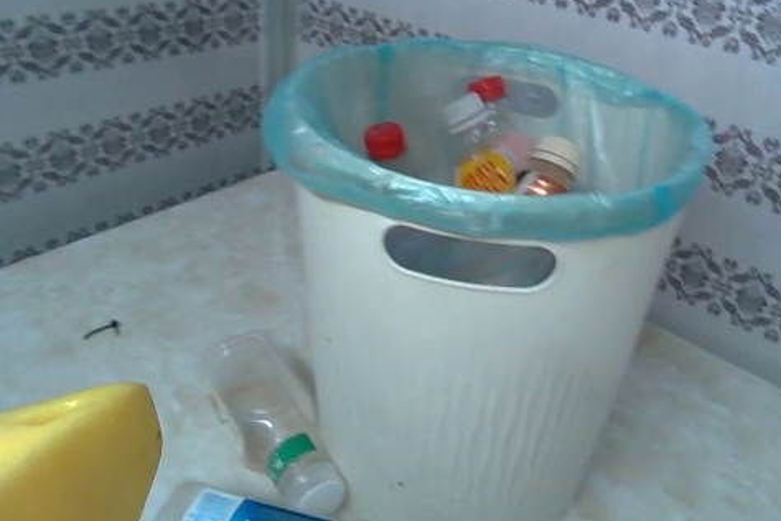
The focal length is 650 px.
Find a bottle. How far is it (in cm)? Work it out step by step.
Pixel: (252, 381)
Edges: (243, 443), (304, 415)
Apparent size = √((304 - 243)² + (443 - 415)²) = 67 px
Physical size ≈ 4.9 cm
Distance from the camera = focal length · physical size / apparent size = 650 · 4.9 / 67 = 47.5 cm
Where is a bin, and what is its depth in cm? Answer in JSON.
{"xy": [468, 356], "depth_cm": 35.9}
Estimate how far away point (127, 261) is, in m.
0.70
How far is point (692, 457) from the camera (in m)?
0.55
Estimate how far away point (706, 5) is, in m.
0.59
